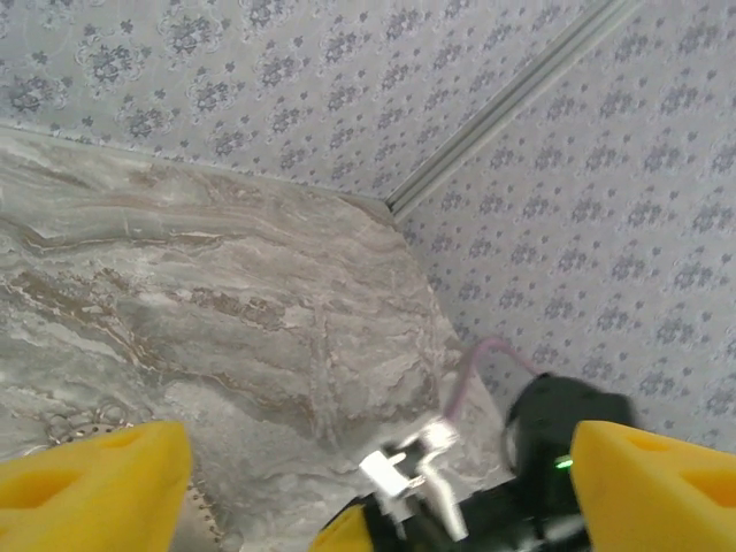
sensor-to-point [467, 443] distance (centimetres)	67.3
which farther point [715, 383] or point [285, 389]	point [715, 383]
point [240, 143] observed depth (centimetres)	64.4
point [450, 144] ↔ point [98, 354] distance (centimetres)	70.5
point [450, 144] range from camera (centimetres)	88.0
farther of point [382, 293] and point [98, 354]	point [382, 293]
